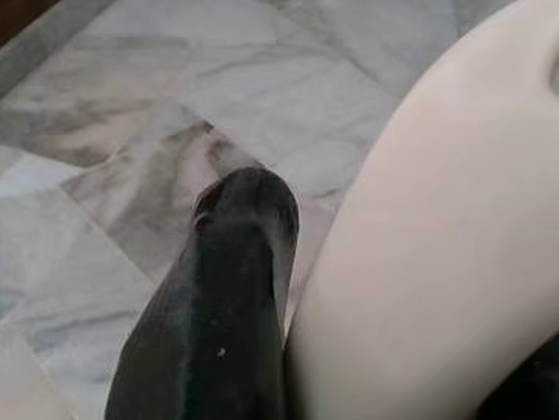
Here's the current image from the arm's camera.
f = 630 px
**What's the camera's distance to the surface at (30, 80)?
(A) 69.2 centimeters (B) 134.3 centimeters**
(B) 134.3 centimeters

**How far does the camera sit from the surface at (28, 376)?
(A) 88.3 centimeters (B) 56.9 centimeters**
(A) 88.3 centimeters

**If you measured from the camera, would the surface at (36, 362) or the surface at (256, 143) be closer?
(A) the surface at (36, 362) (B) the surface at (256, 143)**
(A) the surface at (36, 362)

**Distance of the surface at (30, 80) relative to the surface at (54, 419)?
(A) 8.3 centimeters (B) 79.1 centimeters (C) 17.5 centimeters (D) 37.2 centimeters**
(B) 79.1 centimeters

